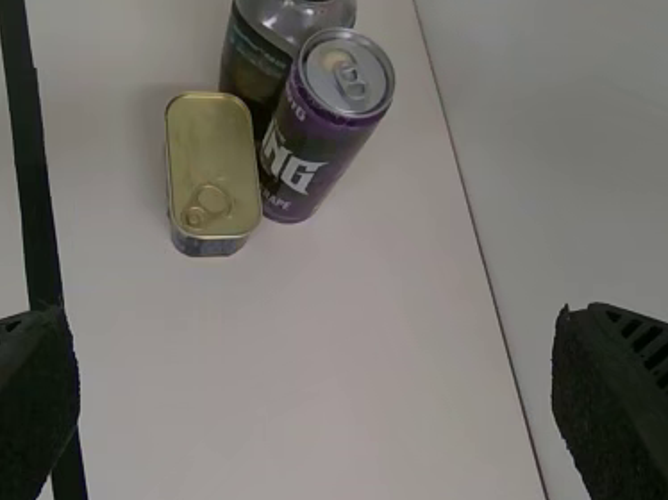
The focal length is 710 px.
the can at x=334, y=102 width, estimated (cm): 5.0
